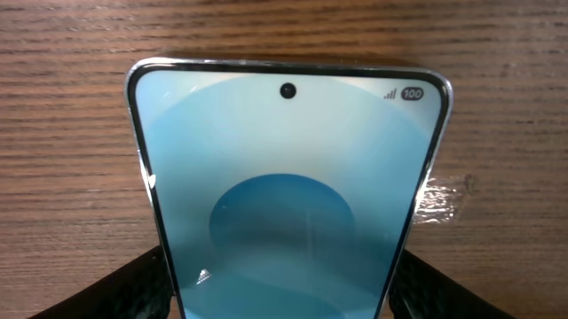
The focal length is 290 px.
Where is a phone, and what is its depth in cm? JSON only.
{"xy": [288, 145], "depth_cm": 6.7}
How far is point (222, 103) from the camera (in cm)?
6.2
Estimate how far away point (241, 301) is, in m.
0.092
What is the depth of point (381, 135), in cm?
6.5
